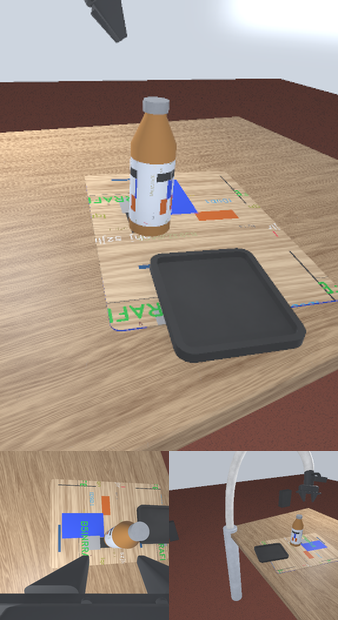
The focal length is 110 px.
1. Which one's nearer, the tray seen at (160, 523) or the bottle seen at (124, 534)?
The bottle is closer.
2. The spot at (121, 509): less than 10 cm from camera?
no
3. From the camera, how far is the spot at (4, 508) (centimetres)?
Somewhere near 33.7 cm.
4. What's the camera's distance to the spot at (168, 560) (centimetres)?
It's about 31.1 cm away.
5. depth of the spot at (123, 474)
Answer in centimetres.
34.3 cm, roughly.
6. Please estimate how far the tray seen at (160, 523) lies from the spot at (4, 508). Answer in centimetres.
Around 47.1 cm.
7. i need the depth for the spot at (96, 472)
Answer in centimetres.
Depth: 34.4 cm.
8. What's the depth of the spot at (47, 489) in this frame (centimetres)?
The spot at (47, 489) sits about 34.1 cm away.
